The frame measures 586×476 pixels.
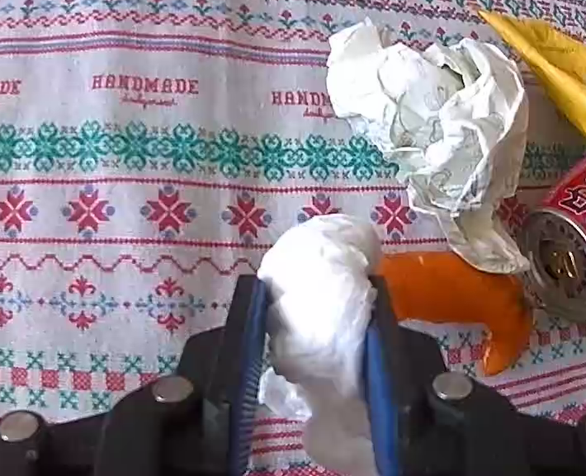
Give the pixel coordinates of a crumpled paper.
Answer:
(438, 134)

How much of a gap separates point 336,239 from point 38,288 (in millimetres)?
104

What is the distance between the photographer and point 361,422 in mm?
105

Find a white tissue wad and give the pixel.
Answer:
(323, 256)

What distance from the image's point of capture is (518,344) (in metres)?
0.171

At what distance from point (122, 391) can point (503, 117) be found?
15.4 cm

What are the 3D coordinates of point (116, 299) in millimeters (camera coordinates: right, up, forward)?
(-58, -21, 160)

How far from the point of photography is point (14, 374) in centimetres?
14.7

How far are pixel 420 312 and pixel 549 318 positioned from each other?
71mm

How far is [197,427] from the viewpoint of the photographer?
0.077 m

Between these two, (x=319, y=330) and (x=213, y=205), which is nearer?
(x=319, y=330)

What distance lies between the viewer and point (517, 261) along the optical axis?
0.163 meters

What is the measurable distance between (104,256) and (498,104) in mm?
142

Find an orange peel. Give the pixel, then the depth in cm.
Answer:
[456,297], 16.5 cm

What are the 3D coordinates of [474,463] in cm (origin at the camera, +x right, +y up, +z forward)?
(2.5, -3.2, 6.3)

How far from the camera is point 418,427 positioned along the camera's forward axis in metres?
0.075

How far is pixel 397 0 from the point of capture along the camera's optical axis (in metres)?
0.218

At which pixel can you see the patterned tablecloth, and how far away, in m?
[43,158], 0.164 m

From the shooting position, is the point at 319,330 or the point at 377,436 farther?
the point at 319,330

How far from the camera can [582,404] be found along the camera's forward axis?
18.8cm

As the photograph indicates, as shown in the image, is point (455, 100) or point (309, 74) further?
point (309, 74)
